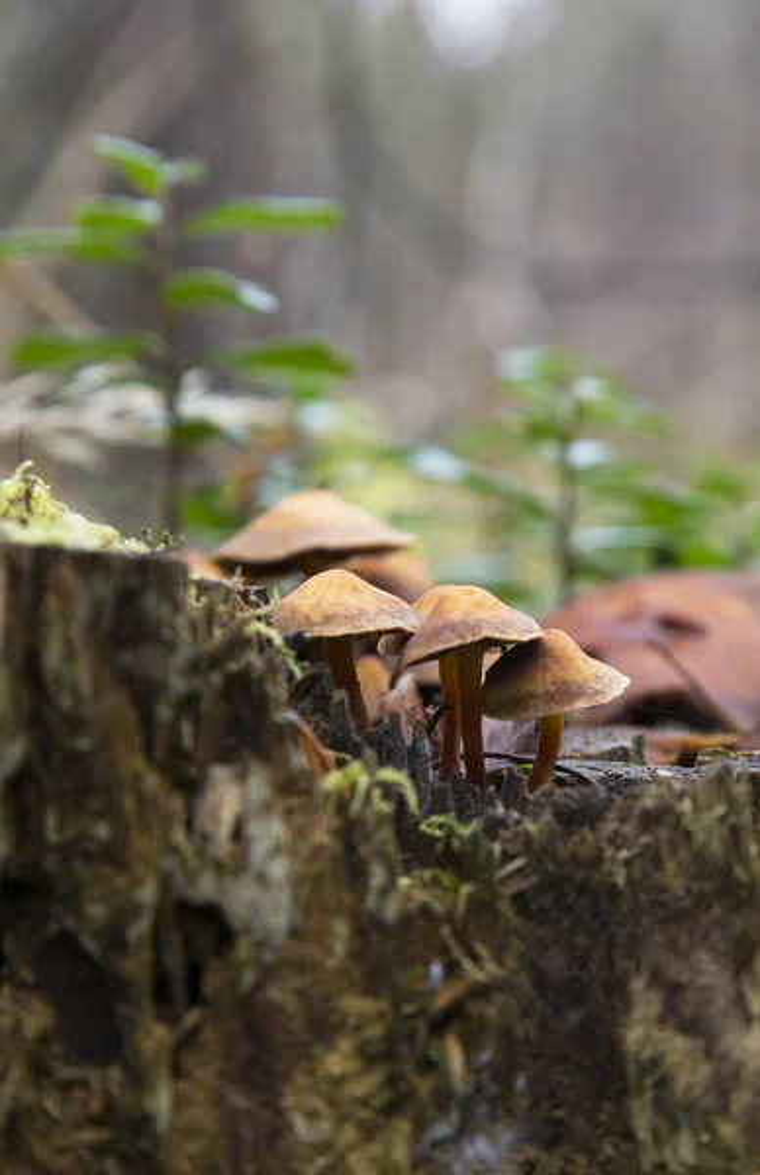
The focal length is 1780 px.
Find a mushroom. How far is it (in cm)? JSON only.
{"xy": [463, 660], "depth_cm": 32.0}
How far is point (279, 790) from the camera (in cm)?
26.5
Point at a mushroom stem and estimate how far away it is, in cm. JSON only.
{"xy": [471, 711], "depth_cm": 32.2}
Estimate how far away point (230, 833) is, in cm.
26.2
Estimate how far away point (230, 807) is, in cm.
26.2
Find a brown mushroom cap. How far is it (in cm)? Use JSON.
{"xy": [308, 533], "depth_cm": 40.1}
